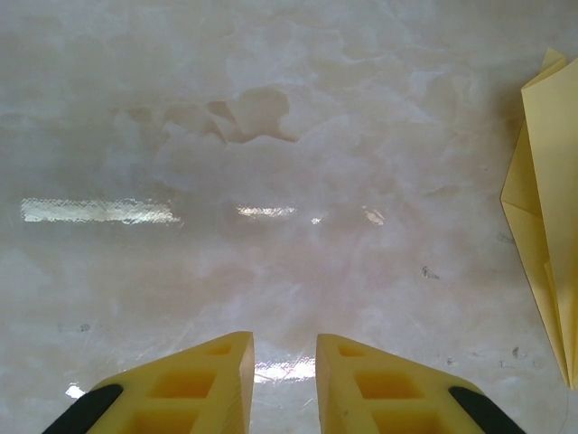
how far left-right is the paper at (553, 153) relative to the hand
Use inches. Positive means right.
5.2

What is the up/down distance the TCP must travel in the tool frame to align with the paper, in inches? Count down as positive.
-1.0

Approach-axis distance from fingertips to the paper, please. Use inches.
4.1

